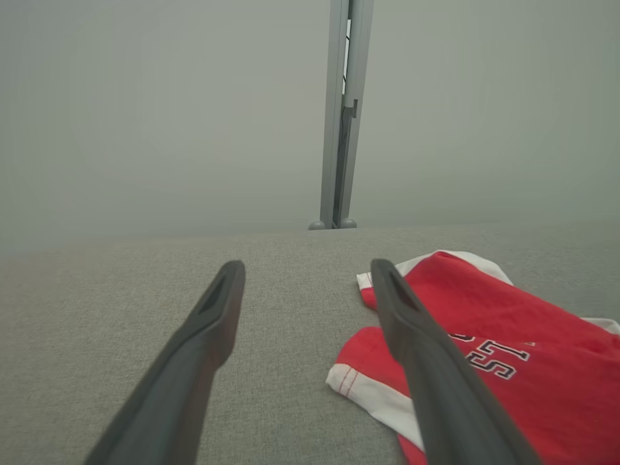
how far away is the surface at (167, 320) from the surface at (425, 277) Going straight from the surface at (425, 277) to the surface at (167, 320) covers 231 millimetres.
How far off is the surface at (236, 104) from whoever took this picture? The surface at (236, 104) has a depth from the camera of 607 millimetres.
Please tell me whether the surface at (167, 320) or the surface at (449, 123) is farther from the camera. When the surface at (167, 320) and the surface at (449, 123) are compared by camera distance, the farther is the surface at (449, 123).
